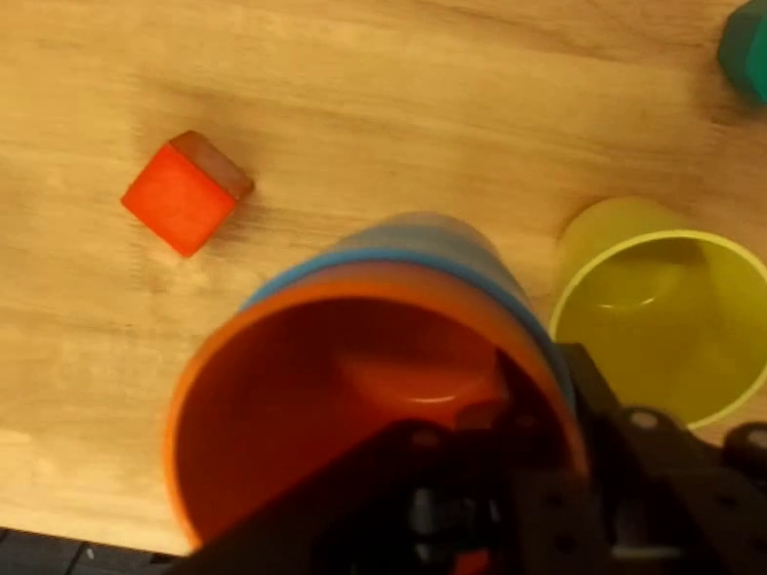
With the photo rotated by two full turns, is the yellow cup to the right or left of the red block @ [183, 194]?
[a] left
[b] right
[b]
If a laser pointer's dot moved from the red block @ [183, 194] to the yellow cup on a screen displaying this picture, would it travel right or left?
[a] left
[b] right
[b]
